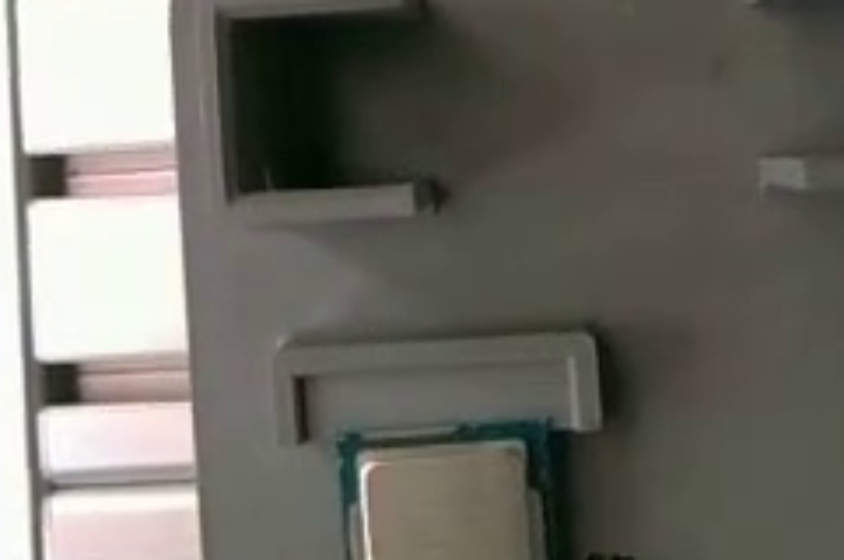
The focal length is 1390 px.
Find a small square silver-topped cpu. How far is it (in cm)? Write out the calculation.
Pixel: (450, 516)
Opposite edges: (351, 540), (543, 530)
Size in pixels = √((543 − 351)² + (540 − 530)²) = 192 px
Actual size ≈ 3.4 cm
Distance = focal length × actual size ÷ size in pixels = 1390 × 3.4 ÷ 192 = 24.6 cm
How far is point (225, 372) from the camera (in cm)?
25.7
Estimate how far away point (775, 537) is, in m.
0.254
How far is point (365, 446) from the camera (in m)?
0.245
